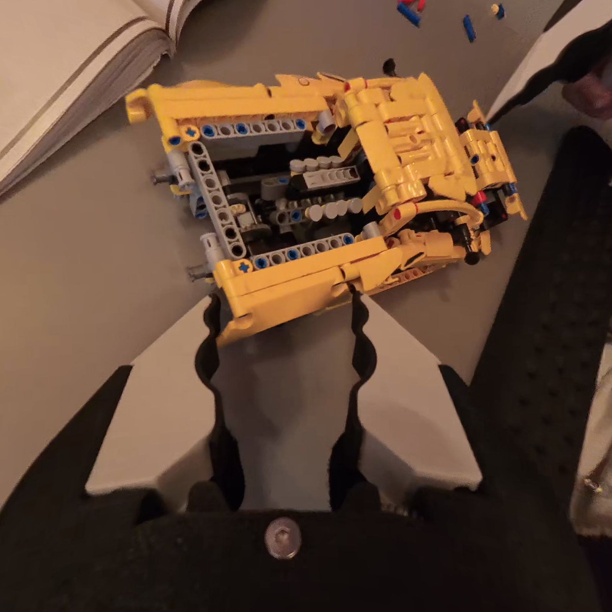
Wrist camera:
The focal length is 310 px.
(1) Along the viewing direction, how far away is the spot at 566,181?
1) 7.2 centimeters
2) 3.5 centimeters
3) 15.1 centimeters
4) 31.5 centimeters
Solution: 4) 31.5 centimeters
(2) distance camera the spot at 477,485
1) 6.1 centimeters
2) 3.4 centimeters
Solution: 1) 6.1 centimeters
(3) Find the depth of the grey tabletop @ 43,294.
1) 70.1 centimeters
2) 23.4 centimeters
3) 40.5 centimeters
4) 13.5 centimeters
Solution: 4) 13.5 centimeters
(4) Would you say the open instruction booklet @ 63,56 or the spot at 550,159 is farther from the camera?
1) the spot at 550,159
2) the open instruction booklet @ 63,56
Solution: 1) the spot at 550,159
